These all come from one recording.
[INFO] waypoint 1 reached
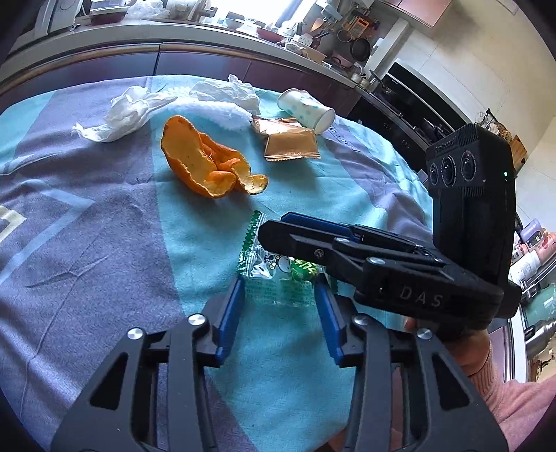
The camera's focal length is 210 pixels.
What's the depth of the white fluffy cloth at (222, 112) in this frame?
Close to 0.19 metres.
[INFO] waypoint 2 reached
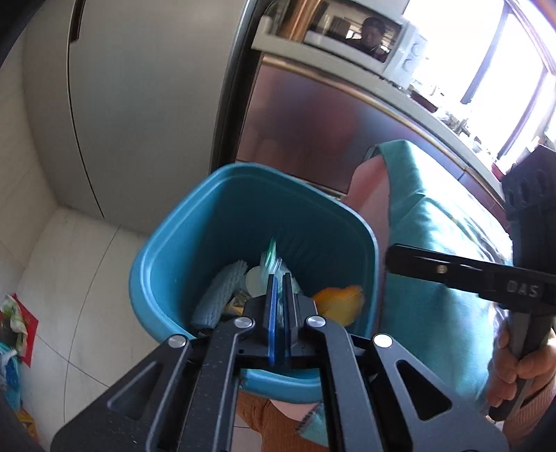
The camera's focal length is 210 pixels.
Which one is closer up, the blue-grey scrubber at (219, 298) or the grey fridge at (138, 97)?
The nearer one is the blue-grey scrubber.
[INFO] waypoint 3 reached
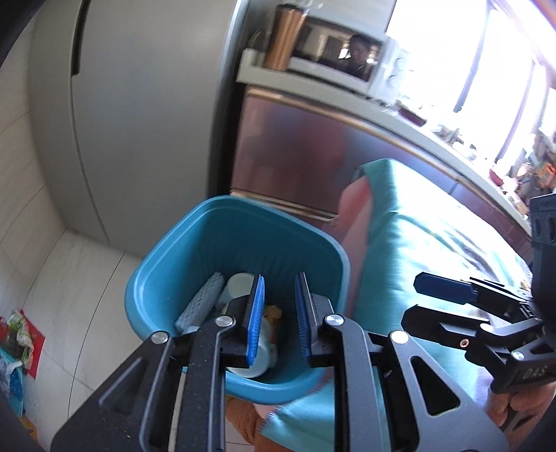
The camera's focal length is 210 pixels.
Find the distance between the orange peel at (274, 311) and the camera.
It's 0.35 metres away.
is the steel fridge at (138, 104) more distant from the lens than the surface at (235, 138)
nope
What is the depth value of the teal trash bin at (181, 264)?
Somewhere near 0.23 metres.
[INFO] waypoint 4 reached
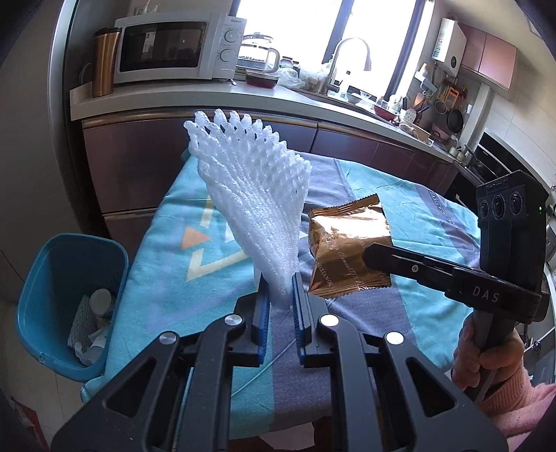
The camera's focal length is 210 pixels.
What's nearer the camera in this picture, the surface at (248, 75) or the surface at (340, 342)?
The surface at (340, 342) is the nearer one.
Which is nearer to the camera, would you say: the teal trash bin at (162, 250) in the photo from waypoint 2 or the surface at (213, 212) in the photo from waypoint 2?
Pretty sure it's the teal trash bin at (162, 250) in the photo from waypoint 2.
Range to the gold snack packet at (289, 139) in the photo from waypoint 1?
Estimated at 0.22 metres.
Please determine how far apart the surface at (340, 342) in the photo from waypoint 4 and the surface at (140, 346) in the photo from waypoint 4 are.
Looks like 0.15 metres.
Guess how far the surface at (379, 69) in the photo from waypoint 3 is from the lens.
About 0.47 metres.
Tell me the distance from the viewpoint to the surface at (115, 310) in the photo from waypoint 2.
0.59 metres or so.
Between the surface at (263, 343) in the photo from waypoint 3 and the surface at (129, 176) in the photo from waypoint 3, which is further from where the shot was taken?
Looks like the surface at (129, 176) in the photo from waypoint 3.
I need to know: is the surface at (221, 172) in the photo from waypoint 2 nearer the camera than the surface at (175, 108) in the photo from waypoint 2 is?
yep
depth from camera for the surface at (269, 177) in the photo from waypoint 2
Close to 0.23 metres.
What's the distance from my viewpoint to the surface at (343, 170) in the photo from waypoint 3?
Its depth is about 0.57 metres.
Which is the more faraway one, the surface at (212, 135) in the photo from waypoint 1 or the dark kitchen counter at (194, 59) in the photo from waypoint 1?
The dark kitchen counter at (194, 59) in the photo from waypoint 1 is deeper.
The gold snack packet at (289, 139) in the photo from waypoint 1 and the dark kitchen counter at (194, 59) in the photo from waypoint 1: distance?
The distance is about 0.49 metres.
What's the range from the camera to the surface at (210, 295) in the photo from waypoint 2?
It's roughly 0.27 metres from the lens.
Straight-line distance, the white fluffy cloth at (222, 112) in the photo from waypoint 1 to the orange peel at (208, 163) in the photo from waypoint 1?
That's roughly 0.08 metres.
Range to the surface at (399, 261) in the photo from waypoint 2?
0.12 metres, roughly.
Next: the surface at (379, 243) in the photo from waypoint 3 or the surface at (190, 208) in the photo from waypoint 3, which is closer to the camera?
Going with the surface at (379, 243) in the photo from waypoint 3.
